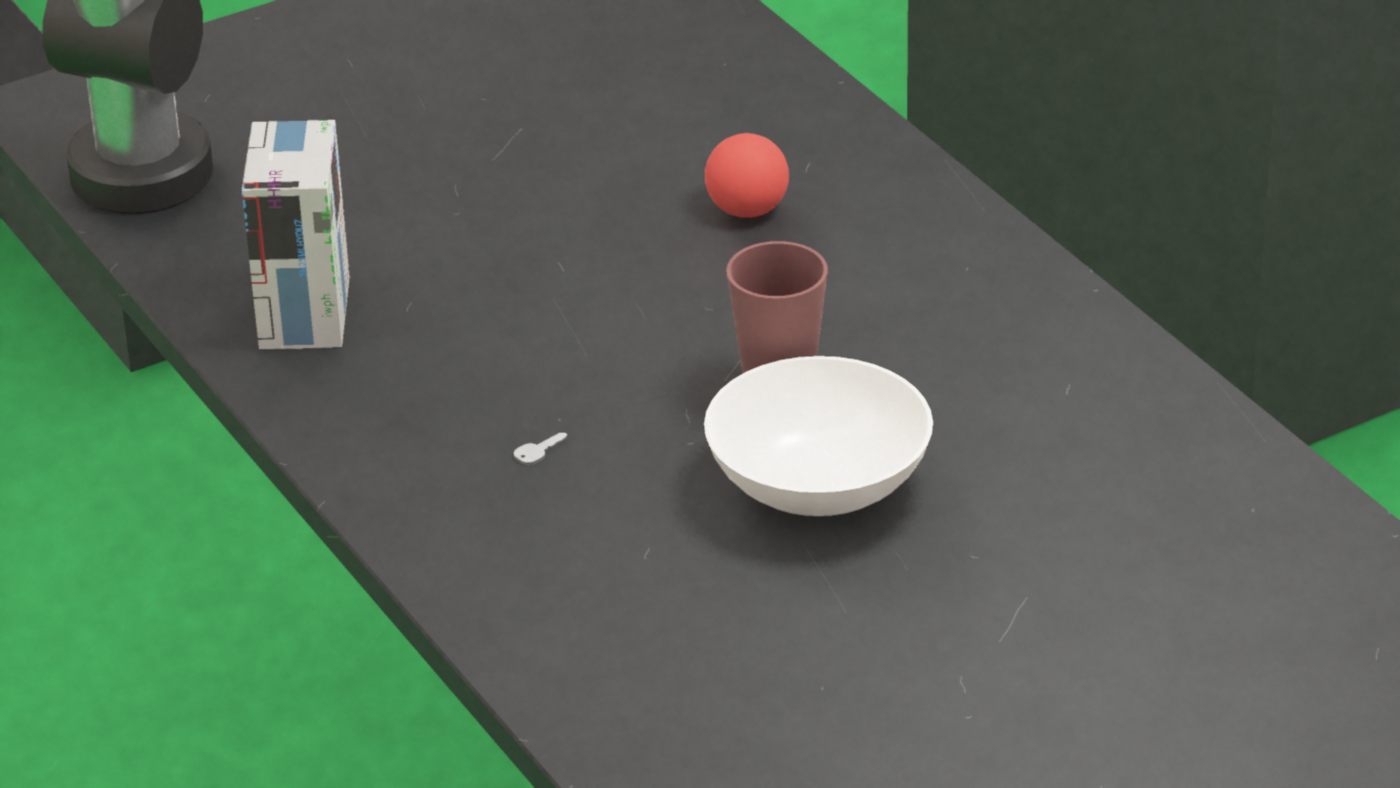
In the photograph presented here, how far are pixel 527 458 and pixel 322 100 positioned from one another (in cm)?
57.6

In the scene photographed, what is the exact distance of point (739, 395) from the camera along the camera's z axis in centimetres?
309.5

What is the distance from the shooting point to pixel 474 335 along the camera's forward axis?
3.246 metres

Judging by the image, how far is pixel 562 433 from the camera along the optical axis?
3130 mm

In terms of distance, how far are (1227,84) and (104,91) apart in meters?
1.248

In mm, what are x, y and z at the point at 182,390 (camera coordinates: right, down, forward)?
(-576, -4, 4433)

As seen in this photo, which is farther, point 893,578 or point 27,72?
point 27,72

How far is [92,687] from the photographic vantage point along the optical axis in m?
4.023

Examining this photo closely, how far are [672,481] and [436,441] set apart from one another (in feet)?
0.638

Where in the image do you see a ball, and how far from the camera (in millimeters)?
(746,175), 3328 millimeters

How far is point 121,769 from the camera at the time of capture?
392.1 cm

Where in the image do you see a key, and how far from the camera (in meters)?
(537,451), 3.111 meters

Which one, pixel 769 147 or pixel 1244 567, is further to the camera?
pixel 769 147

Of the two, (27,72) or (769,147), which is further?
(27,72)

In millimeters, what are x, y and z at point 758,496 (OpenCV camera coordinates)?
(44, 77, 3005)

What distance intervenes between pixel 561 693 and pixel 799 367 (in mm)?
377

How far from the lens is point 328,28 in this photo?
11.959ft

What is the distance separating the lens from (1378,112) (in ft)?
13.389

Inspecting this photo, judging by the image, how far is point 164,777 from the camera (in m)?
3.910
